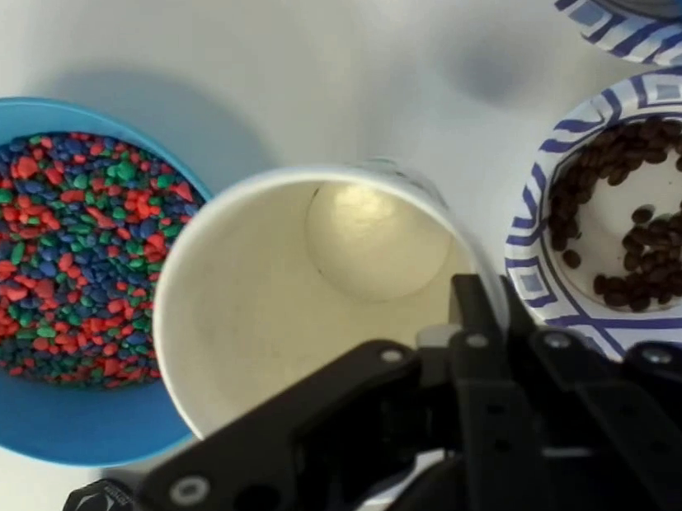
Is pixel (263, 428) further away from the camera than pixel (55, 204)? No.
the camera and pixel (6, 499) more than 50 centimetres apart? No.
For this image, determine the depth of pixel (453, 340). Roughly 12.8 centimetres.
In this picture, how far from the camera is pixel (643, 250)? Roughly 30.6 centimetres.
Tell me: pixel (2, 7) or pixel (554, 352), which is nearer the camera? Pixel (554, 352).
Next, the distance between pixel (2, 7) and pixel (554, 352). Roughly 30.6 centimetres.
